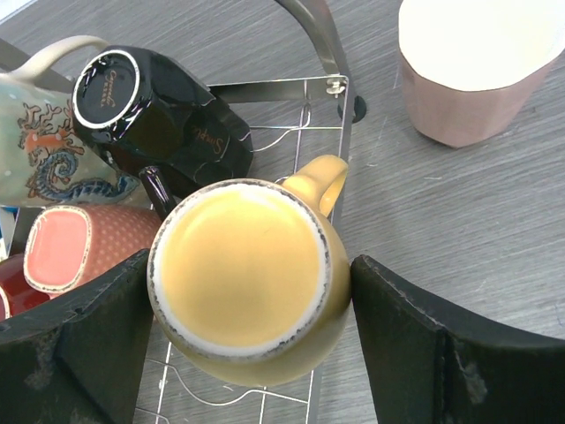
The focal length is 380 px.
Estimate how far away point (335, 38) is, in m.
0.235
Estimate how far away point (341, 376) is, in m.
0.290
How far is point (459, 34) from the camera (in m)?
0.195
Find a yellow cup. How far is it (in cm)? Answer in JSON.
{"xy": [242, 266], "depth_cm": 11.7}
